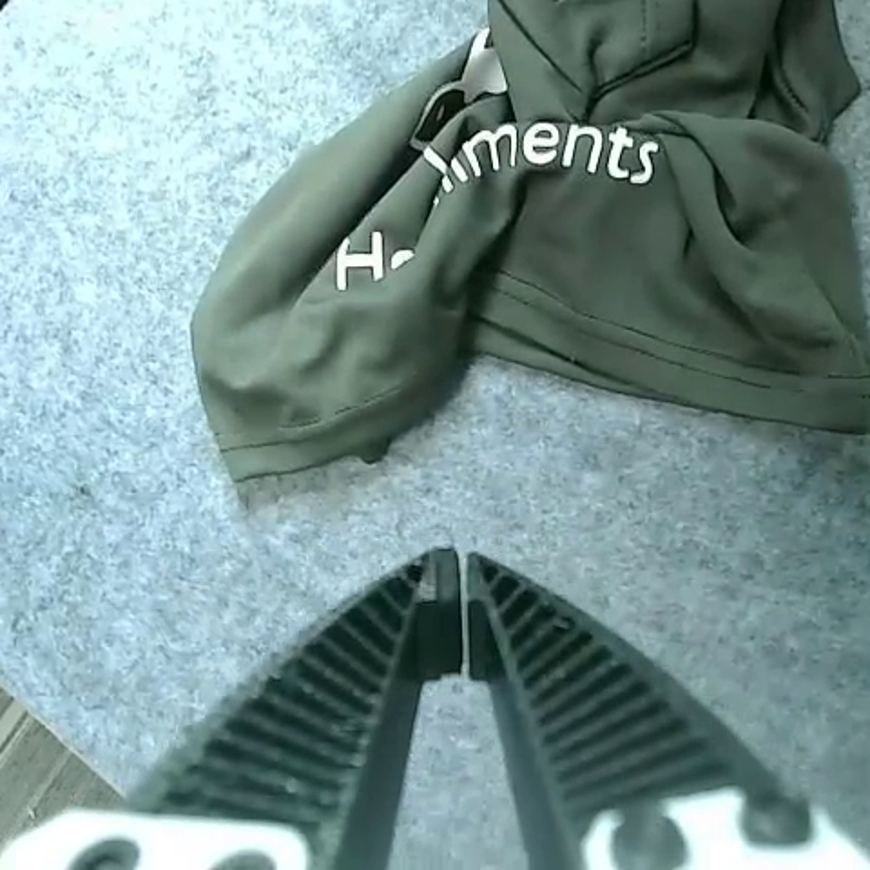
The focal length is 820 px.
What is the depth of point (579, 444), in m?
0.290
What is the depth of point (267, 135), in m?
0.322
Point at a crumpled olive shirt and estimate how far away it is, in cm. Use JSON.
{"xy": [655, 238], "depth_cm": 26.7}
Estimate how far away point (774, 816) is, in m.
0.076
